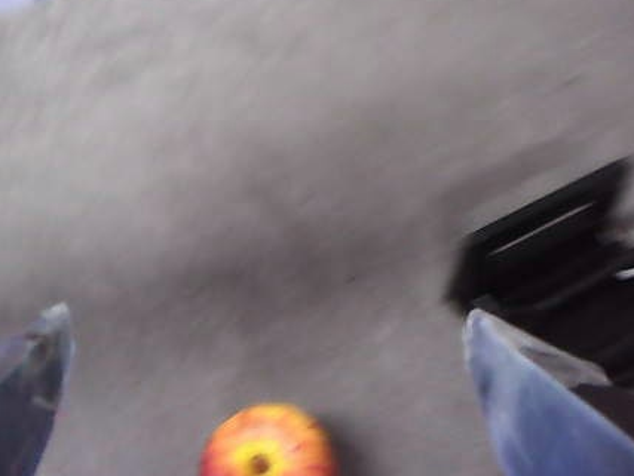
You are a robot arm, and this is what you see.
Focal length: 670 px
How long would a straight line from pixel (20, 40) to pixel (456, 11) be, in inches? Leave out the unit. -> 15
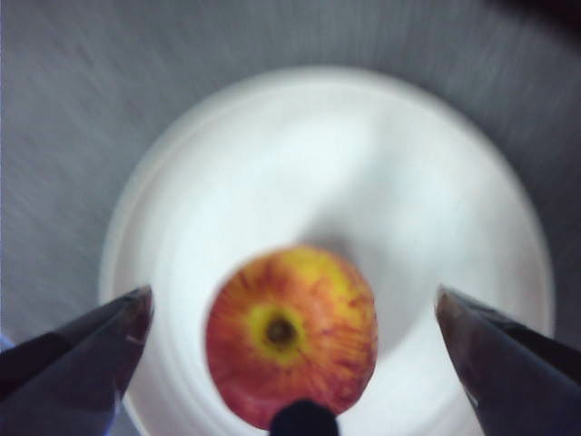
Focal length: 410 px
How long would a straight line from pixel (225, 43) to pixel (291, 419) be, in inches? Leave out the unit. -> 8
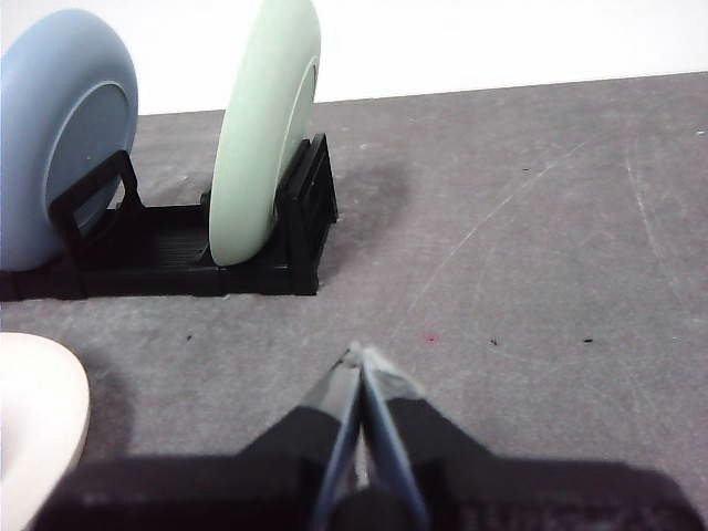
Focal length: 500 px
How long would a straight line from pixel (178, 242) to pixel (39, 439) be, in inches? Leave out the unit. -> 8
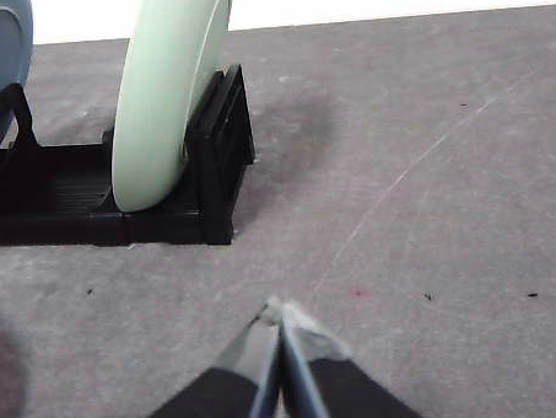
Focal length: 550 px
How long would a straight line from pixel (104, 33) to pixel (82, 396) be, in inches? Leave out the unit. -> 25
